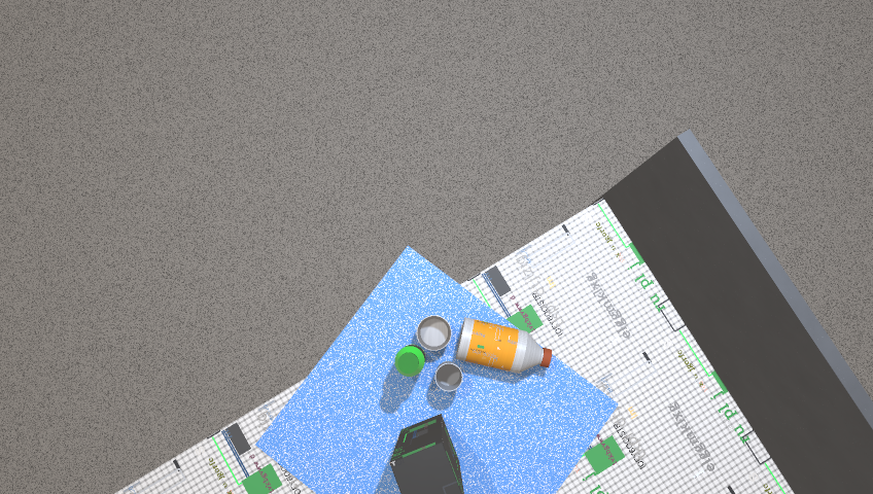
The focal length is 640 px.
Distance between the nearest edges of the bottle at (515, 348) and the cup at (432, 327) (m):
0.015 metres
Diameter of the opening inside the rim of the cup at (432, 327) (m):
0.054 metres
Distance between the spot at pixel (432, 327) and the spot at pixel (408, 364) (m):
0.151 metres
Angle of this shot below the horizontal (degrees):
83 degrees
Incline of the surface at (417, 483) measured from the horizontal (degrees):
0 degrees
